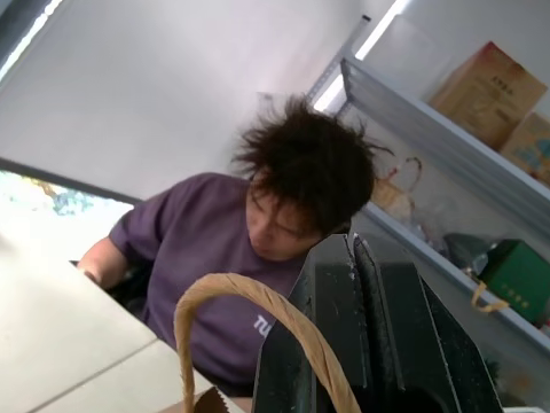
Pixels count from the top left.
Let me check the distance from point 424,305 to the bag handle at pixel 321,356. Reply in plain English. The distance from point 424,305 to the bag handle at pixel 321,356 is 0.019 m.
Which is further off, point 9,61 or the bag handle at pixel 321,356? Reply in plain English. Between point 9,61 and the bag handle at pixel 321,356, the greater distance from the camera belongs to point 9,61.
Out of point 102,250 and point 260,208, which is closer in? Reply in plain English. Looking at point 102,250 and point 260,208, what sits nearer the lens is point 260,208.
Where along the depth axis is point 147,247, counting from the camera? Reply in plain English. The camera sees point 147,247 at a depth of 0.967 m.
